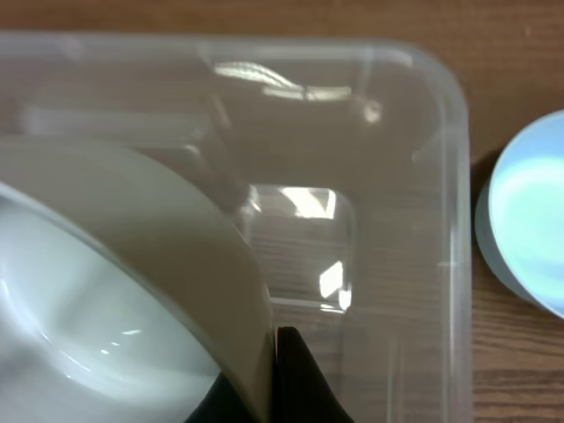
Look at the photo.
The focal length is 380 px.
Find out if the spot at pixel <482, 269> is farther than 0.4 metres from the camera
no
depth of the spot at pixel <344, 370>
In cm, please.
roughly 23.3 centimetres
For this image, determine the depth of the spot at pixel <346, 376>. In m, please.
roughly 0.232 metres
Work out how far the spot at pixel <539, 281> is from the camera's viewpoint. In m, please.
roughly 0.239 metres
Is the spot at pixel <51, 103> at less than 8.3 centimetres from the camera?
no
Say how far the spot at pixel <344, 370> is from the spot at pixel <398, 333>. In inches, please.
roughly 1.6 inches
